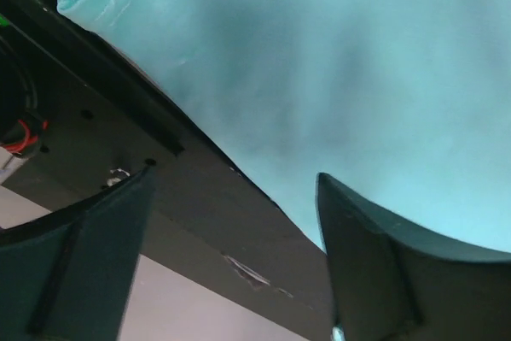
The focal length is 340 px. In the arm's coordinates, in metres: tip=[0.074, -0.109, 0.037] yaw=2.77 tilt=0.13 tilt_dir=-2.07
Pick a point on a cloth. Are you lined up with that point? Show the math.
Cloth: at (351, 55)
Going straight down, the gripper lands at: (235, 129)
Error right in the image ≈ 0.050 m
Error up in the image ≈ 0.044 m
Image right, in the arm's axes = (cos(yaw), sin(yaw)) = (cos(2.77), sin(2.77)) = (-0.932, 0.363)
Image up, in the arm's axes = (-sin(yaw), cos(yaw)) = (-0.363, -0.932)
Move = error right × image right + error up × image up = 0.050 × (-0.932, 0.363) + 0.044 × (-0.363, -0.932) = (-0.063, -0.023) m
New position = tip + move = (0.074, -0.109) + (-0.063, -0.023) = (0.011, -0.132) m
Length of the move = √((-0.063)² + (-0.023)²) = 0.067 m
Lined up (within 0.02 m)? 0.067 ≥ 0.02, so no
